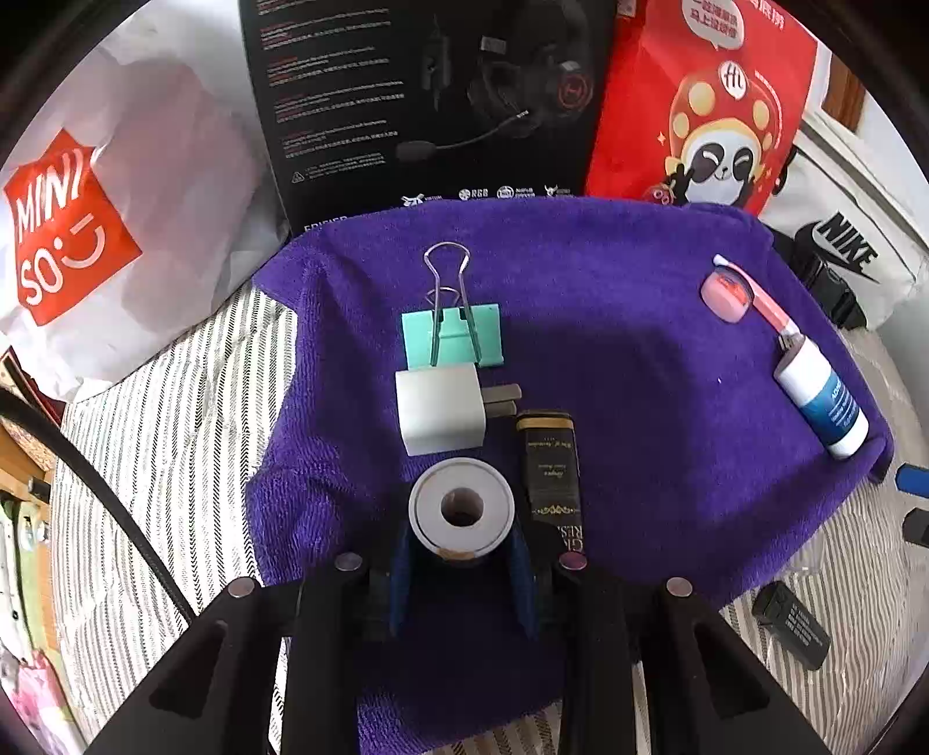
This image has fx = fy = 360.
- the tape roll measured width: 1.2 inches
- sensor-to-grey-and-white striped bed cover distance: 5.6 inches
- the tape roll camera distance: 4.1 inches
